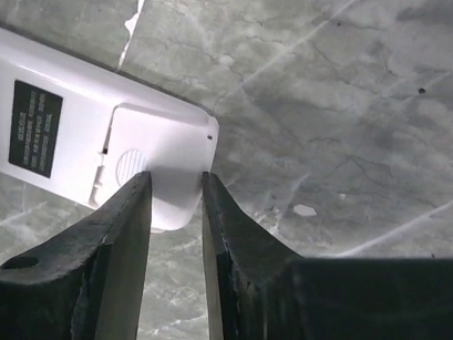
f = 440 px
sensor-to-black label at pixel column 35, row 106 distance ... 14.8 cm.
the black label at pixel column 35, row 106 physical width ... 1.7 cm.
